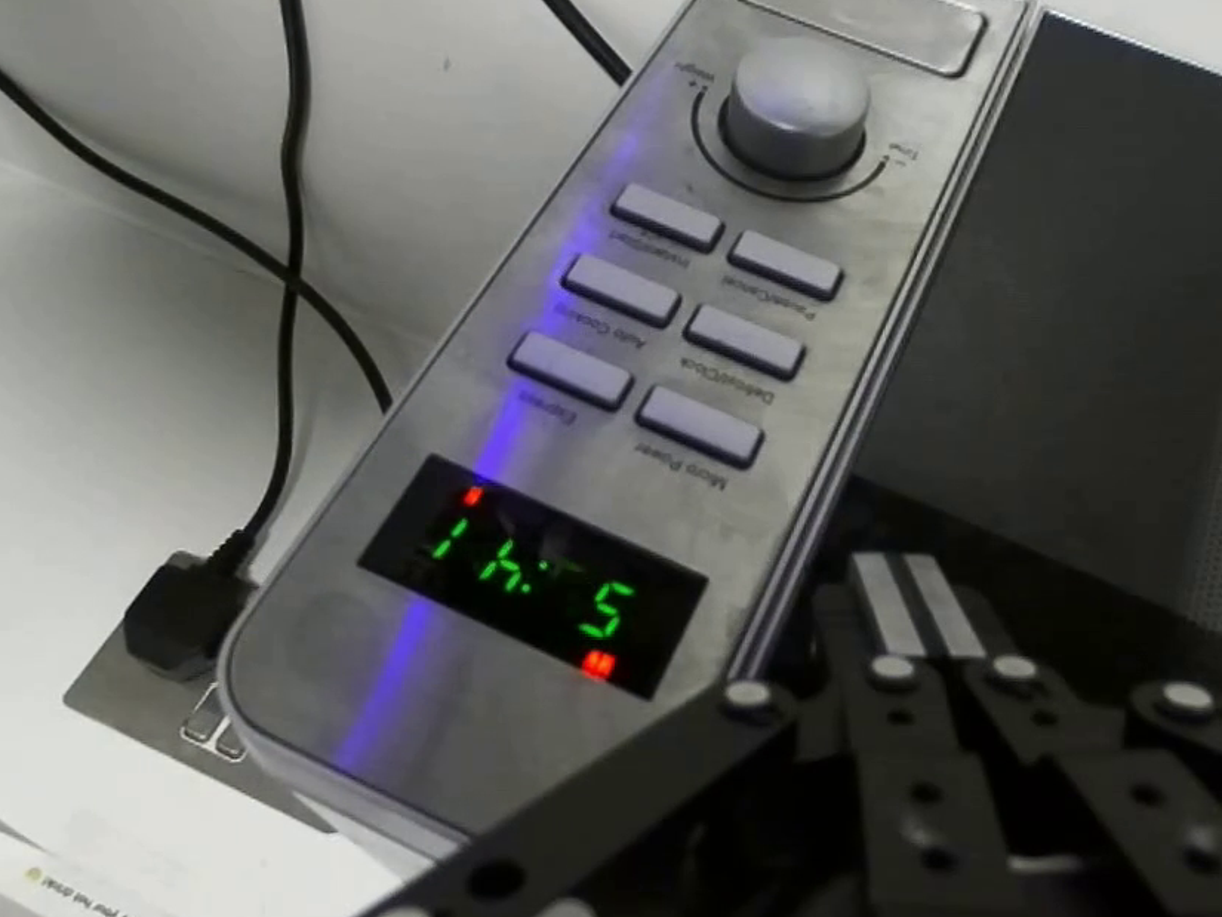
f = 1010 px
Prompt: If you read the photo like a line of Hebrew text, does the round knob come before or after the middle?
Response: before

Prompt: If the lit display stays put and the round knob is nudged so they separate, which way is the round knob nudged, left or right, as the camera sees it?
Response: right

Prompt: After turning the picture upside down, would the round knob end up nearer the bottom edge than the control strip?
Response: yes

